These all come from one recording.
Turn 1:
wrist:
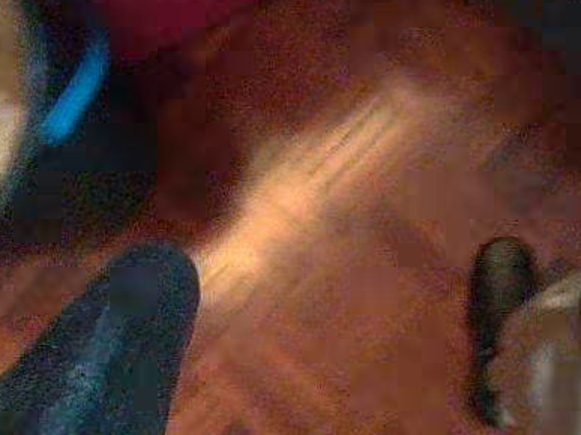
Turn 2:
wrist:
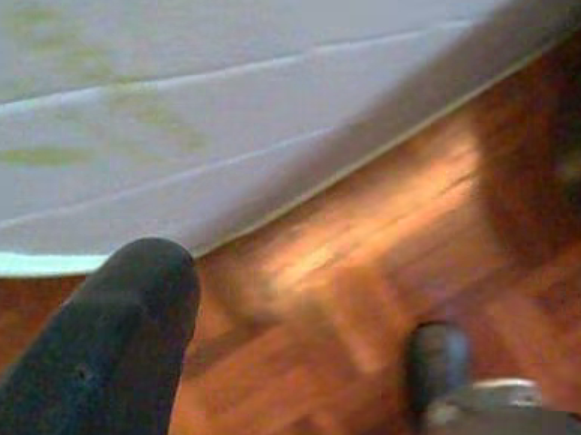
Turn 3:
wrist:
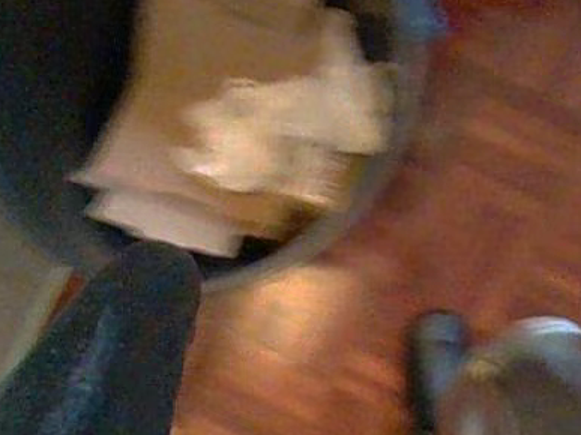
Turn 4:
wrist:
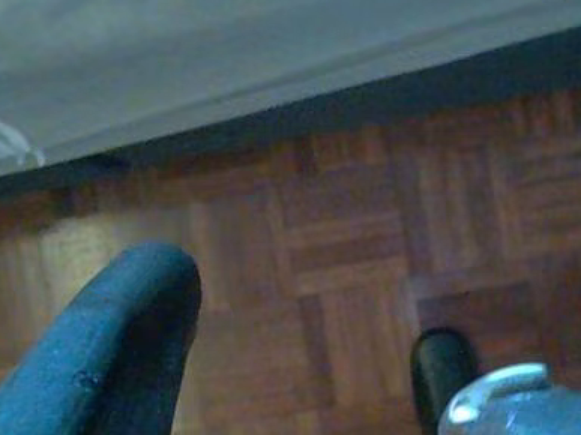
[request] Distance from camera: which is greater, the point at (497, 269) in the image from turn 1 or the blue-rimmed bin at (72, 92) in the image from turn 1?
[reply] My answer is the point at (497, 269) in the image from turn 1.
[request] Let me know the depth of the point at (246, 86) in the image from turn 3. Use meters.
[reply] About 0.490 m.
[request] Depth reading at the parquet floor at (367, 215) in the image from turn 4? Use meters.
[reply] Estimated at 0.644 m.
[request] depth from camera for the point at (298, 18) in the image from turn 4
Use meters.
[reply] Approximately 0.320 m.
